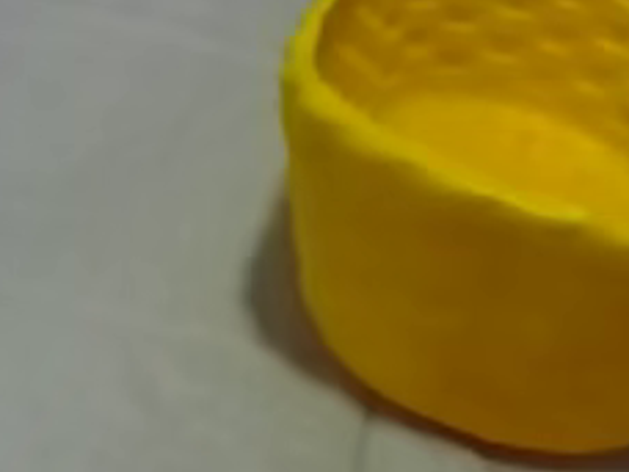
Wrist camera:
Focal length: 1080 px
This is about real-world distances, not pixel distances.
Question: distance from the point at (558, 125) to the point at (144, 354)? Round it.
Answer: 22 centimetres.

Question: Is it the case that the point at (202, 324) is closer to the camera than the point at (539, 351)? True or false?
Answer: False.

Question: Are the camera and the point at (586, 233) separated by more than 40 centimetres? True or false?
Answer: False.

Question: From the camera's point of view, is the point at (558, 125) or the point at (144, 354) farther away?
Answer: The point at (558, 125).

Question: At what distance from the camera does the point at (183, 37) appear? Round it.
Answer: 48 centimetres.

